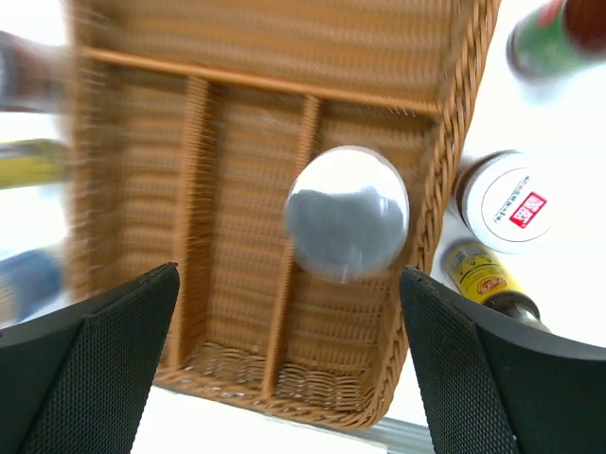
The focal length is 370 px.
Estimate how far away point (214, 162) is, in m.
0.321
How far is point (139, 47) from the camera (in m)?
0.314
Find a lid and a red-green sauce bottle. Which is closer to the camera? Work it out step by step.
Lid: pixel (347, 213), depth ~ 17.0 cm
Red-green sauce bottle: pixel (554, 38), depth ~ 21.2 cm
Depths: 17.0 < 21.2
Closer: lid
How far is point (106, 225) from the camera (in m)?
0.341
